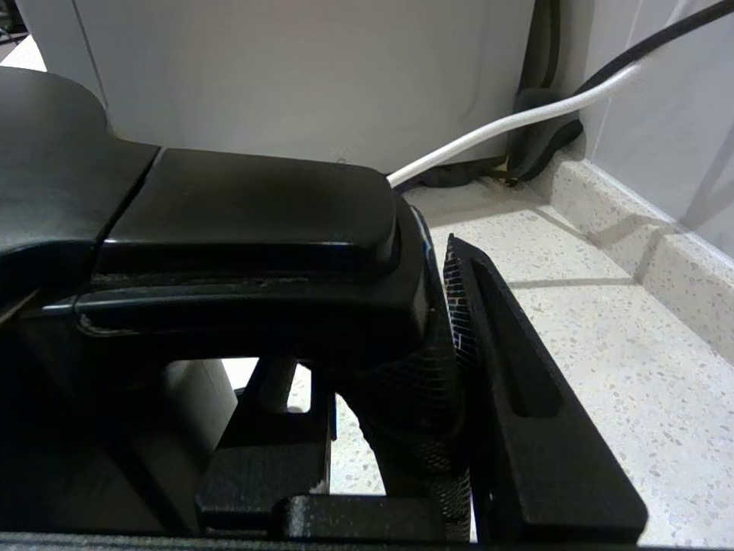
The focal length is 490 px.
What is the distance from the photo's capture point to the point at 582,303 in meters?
0.338

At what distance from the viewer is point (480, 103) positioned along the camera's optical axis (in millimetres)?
405

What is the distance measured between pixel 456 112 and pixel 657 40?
17.4 centimetres

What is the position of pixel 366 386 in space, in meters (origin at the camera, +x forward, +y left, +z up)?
(0.081, 0.000, -0.018)

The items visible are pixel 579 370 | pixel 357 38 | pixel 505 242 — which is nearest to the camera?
pixel 579 370

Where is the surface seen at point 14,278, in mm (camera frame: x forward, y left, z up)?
(66, 48, 0)

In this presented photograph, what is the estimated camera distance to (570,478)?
2.67 inches

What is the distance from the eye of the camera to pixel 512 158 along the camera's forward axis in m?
0.424

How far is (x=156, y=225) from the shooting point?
0.070 metres

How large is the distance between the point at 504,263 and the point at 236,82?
22.9 cm

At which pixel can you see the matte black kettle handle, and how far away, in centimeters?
(245,230), 7.1 centimeters

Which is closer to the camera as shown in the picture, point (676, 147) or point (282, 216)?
point (282, 216)

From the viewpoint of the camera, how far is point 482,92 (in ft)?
1.311

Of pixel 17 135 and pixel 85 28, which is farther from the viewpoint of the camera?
pixel 85 28

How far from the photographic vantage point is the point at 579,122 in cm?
39.7

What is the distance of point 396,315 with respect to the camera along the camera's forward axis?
72 mm

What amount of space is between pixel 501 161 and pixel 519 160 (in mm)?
25

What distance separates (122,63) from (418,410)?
30.6 cm
